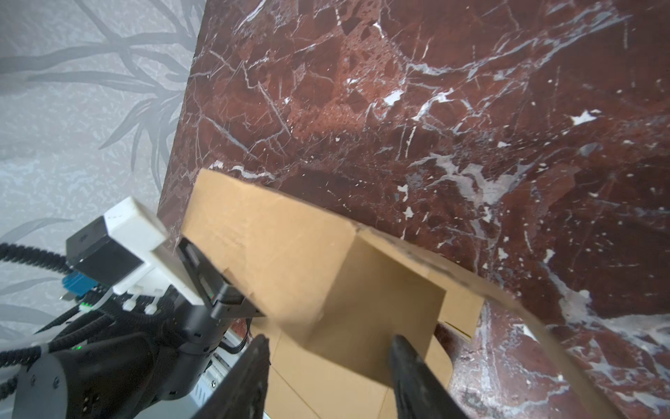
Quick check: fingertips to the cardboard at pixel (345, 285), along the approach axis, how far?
0.8 centimeters
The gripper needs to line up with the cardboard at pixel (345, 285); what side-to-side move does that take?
right by 0.7 centimeters
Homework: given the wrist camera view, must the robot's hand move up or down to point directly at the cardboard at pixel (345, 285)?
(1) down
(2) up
2
